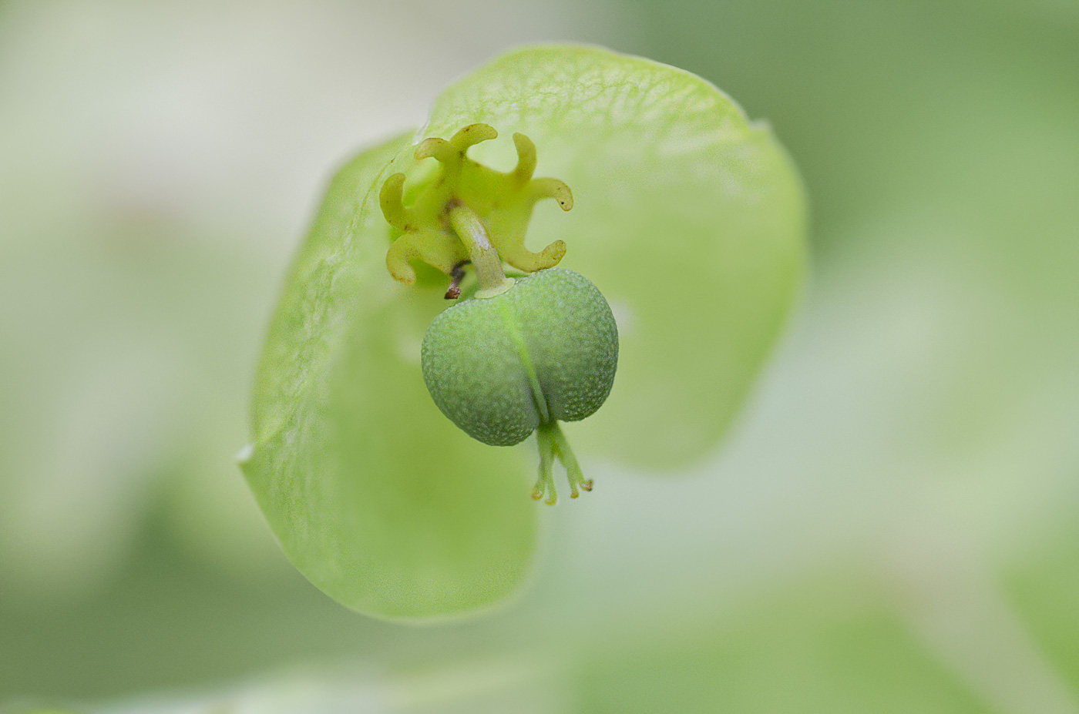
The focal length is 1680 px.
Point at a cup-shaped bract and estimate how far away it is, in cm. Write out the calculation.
Pixel: (623, 232)
Endpoints: (283, 547), (744, 115)
Span in the image = √((744 - 283)² + (547 - 115)²) = 632 px
Physical span ≈ 1.5 cm
Depth = focal length · physical span / span in the image = 1680 · 1.5 / 632 = 4.0 cm
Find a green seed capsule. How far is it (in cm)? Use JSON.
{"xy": [523, 357], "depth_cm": 3.7}
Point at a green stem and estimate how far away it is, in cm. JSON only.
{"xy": [479, 250], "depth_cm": 3.9}
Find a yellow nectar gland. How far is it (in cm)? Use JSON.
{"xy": [469, 212], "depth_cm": 4.0}
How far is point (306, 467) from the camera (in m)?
0.039
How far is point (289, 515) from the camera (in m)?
0.038
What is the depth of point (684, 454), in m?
0.046
